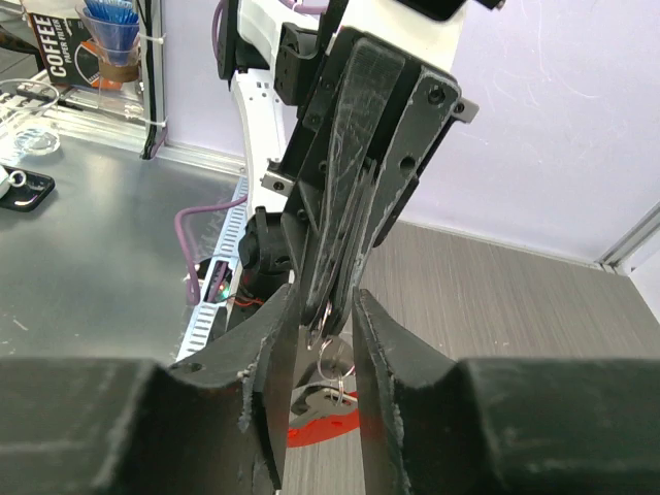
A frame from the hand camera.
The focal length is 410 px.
i need the depth for the spot at pixel (618,363)
Give it in millimetres.

35 mm

Give the depth of the spot at pixel (238,375) relative to the camera. Give it in millimetres.

66 mm

What's the z-distance of the spot at pixel (37,421) from the camera, in millimetres?

31 mm

The spot at pixel (37,421) from the spot at pixel (48,311), distance, in millimetres?

551 mm

I'd like to know the distance between the spot at pixel (288,64) and the spot at pixel (238,375). Give it in millimetres.

292 mm

Estimate how far from the lens the spot at pixel (288,64) is. Give it in millimetres.

309 mm

What's the camera depth reading for the spot at pixel (48,311), in millimetres?

478 mm

Out of the spot at pixel (228,42) and the spot at pixel (597,315), which is closer in?

the spot at pixel (228,42)

